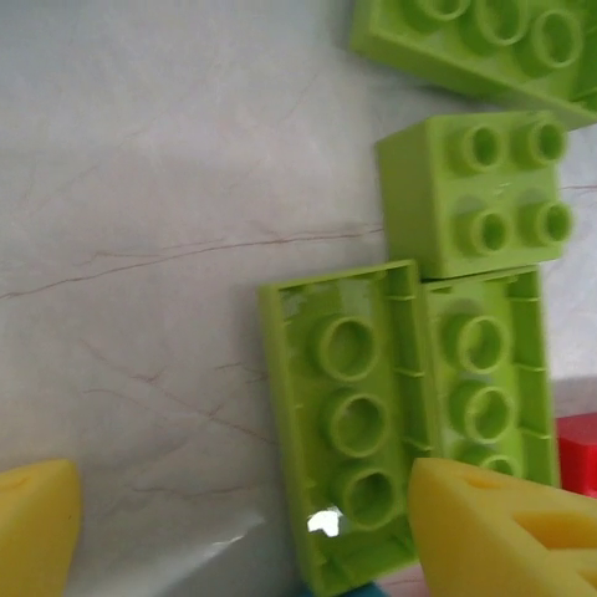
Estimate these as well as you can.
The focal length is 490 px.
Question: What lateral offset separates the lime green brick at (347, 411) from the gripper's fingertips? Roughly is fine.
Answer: 2 cm to the right

